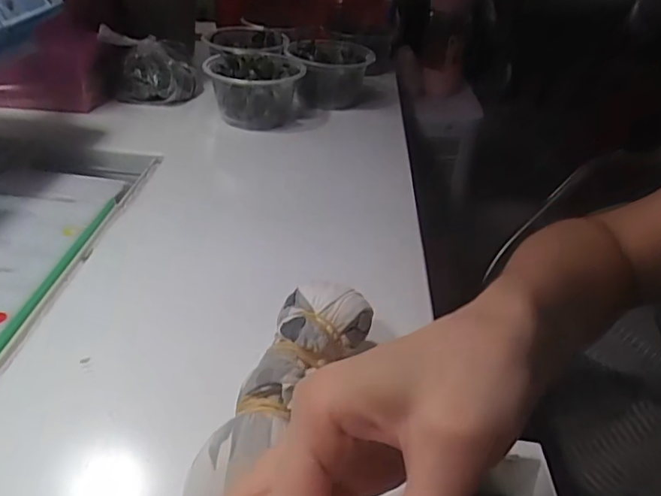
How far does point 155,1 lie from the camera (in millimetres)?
848

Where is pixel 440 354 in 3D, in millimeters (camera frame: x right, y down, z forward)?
(35, 34, 167)

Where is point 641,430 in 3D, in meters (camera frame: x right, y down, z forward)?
(0.465, 0.276, 0.814)

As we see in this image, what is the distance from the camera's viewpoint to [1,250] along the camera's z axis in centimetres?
35.7

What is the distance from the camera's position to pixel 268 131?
59.8cm

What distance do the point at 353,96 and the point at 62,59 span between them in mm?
344

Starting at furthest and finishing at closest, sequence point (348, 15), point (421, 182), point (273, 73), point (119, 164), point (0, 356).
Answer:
1. point (421, 182)
2. point (348, 15)
3. point (273, 73)
4. point (119, 164)
5. point (0, 356)

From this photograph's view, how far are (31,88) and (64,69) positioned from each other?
0.053m

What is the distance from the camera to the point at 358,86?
0.658m

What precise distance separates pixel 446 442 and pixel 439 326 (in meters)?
0.046

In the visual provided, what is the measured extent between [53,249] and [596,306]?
359 mm

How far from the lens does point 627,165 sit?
85.3 cm

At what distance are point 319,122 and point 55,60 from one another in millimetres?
302

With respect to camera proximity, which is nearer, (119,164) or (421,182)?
(119,164)

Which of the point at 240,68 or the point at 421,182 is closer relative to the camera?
the point at 240,68

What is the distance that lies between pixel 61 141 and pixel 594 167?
791mm

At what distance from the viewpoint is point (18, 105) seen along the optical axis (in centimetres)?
57.9

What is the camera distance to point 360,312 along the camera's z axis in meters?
0.297

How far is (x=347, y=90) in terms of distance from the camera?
65.1cm

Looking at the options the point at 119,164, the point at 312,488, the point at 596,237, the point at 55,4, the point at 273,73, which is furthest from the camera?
the point at 273,73

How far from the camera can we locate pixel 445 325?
18.0cm

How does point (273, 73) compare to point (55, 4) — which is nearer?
point (55, 4)

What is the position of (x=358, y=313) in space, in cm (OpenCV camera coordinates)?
(1.6, 3.8, 29.6)
